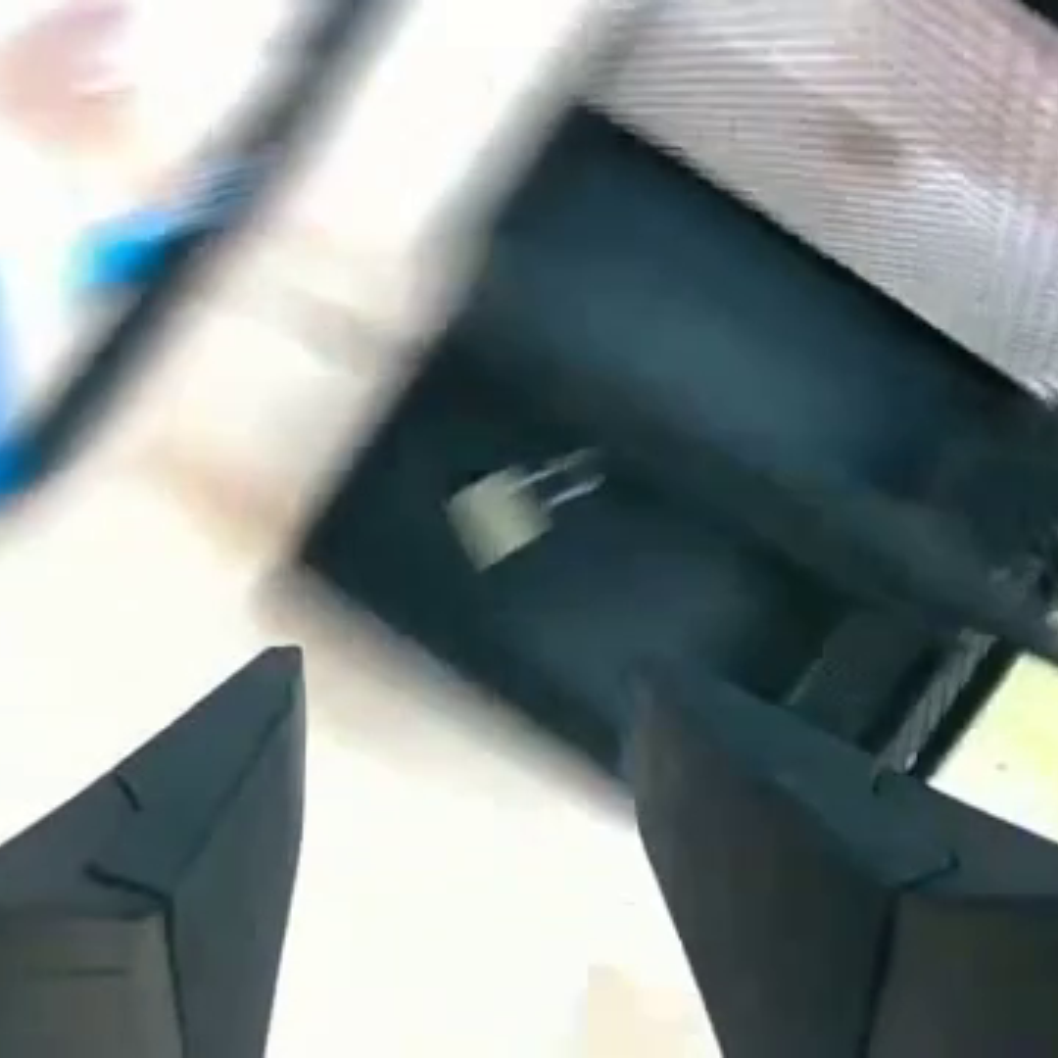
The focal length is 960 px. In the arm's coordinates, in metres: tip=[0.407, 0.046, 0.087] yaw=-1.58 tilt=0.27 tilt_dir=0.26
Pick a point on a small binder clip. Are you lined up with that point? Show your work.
Small binder clip: at (501, 509)
Going straight down, the gripper lands at: (476, 573)
Offset right in the image ≈ 0.005 m
Offset up in the image ≈ 0.013 m
Image right, in the arm's axes = (cos(yaw), sin(yaw)) = (cos(-1.58), sin(-1.58)) = (-0.009, -1.000)
Image up, in the arm's axes = (-sin(yaw), cos(yaw)) = (1.000, -0.009)
Move = offset right · image right + offset up · image up = 0.005 · (-0.009, -1.000) + 0.013 · (1.000, -0.009) = (0.013, -0.005) m
New position = tip + move = (0.407, 0.046) + (0.013, -0.005) = (0.420, 0.041) m
Distance to move = √(0.013² + (-0.005)²) = 0.014 m
Lined up (within 0.02 m)? 0.014 < 0.02, so yes
